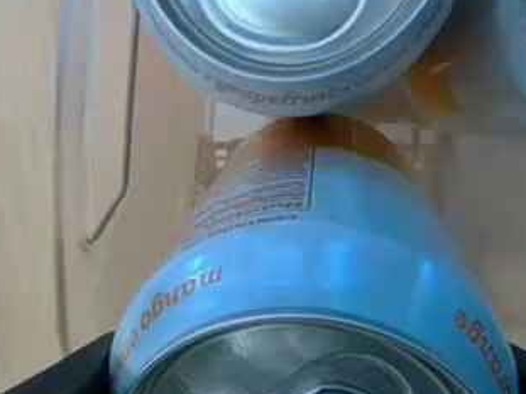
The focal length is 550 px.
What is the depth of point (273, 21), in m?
0.091
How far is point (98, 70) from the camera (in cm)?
22.0
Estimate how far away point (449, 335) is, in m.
0.072
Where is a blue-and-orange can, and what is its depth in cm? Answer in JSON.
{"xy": [315, 376], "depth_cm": 7.4}
